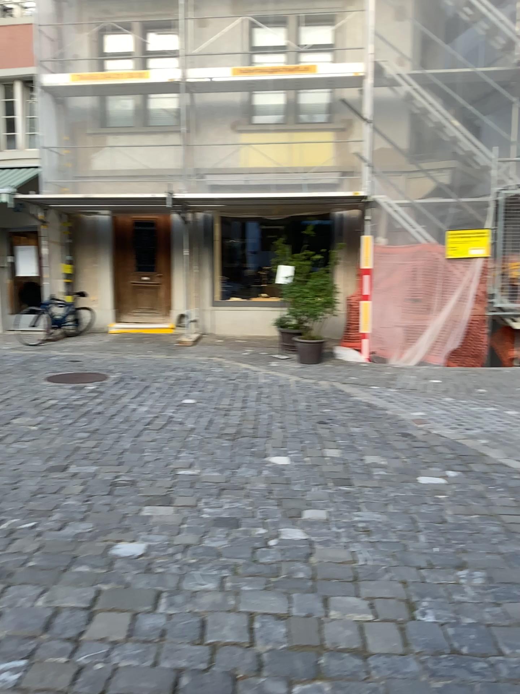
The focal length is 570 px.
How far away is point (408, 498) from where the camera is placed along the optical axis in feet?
11.1

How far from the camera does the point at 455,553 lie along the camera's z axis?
8.84 ft

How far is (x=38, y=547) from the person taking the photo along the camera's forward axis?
268 centimetres

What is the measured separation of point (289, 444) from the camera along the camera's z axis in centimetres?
448

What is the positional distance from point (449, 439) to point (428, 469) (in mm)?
888

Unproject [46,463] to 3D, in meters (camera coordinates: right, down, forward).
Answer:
(-1.43, 0.83, 3.86)

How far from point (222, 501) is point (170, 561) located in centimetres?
75

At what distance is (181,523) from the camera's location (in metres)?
2.97

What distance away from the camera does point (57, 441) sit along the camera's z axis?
4.33 meters

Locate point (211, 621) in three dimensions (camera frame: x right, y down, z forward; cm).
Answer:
(-17, 103, 211)

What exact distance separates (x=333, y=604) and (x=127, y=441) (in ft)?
8.20

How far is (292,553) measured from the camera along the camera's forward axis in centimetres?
266

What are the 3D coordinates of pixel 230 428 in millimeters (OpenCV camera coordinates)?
(-243, 754, 4871)

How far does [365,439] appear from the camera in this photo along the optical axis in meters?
4.68

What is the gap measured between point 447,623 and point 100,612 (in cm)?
130

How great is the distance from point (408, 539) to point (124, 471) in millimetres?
1845

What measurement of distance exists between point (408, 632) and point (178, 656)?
835mm

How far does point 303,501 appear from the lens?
3.32 meters
